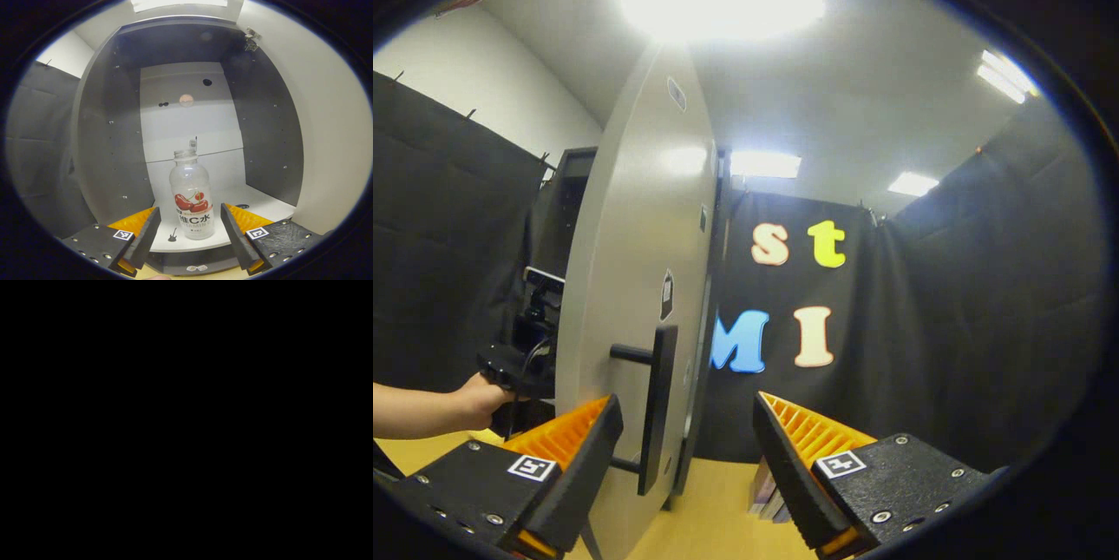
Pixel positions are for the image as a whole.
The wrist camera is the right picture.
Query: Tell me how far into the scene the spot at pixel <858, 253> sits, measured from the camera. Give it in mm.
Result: 1271 millimetres.
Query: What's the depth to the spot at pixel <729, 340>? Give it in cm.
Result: 102.5 centimetres.
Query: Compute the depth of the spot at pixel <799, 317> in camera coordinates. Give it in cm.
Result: 108.8 centimetres.
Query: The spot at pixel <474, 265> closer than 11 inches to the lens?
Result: Nope.
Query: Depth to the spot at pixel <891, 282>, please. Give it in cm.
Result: 104.3 centimetres.
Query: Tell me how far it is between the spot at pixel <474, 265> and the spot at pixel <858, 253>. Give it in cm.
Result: 162.2 centimetres.
